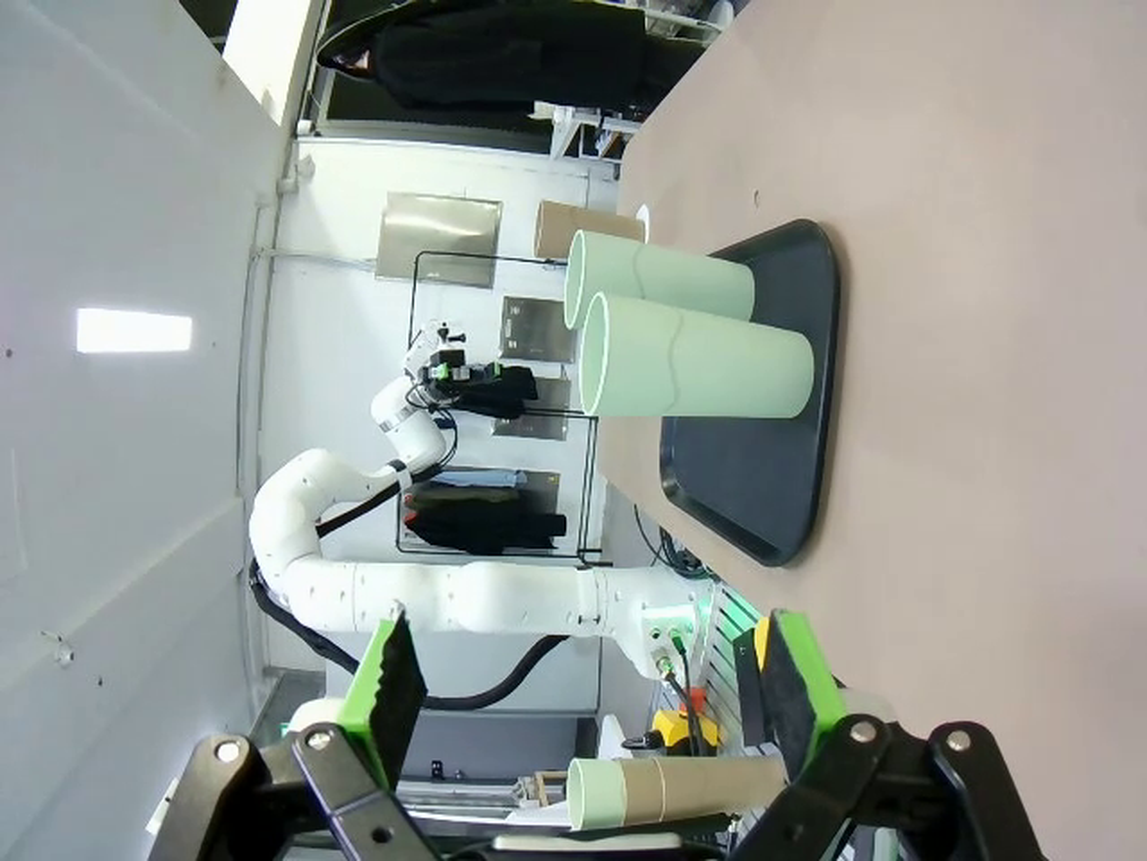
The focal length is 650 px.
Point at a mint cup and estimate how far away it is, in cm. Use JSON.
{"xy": [655, 359], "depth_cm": 41.6}
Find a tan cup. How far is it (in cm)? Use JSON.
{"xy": [547, 237], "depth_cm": 90.4}
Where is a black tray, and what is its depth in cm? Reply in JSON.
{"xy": [742, 476], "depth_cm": 56.0}
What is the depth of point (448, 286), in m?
4.229
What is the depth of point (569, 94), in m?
2.188
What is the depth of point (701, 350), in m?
0.426
